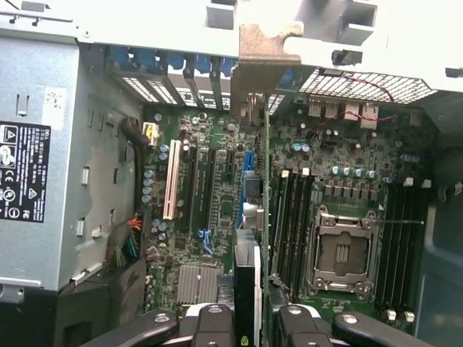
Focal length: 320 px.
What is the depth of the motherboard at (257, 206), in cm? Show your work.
Real span: about 31.7 cm
Endpoints: (142, 198), (424, 220)
Apparent span = sqrt((424 - 142)^2 + (220 - 198)^2) = 283 px
Distance from the camera = focal length * real span / apparent span = 320 * 31.7 / 283 = 35.8 cm
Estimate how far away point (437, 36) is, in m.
0.369
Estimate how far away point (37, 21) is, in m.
0.200
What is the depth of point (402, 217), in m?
0.352
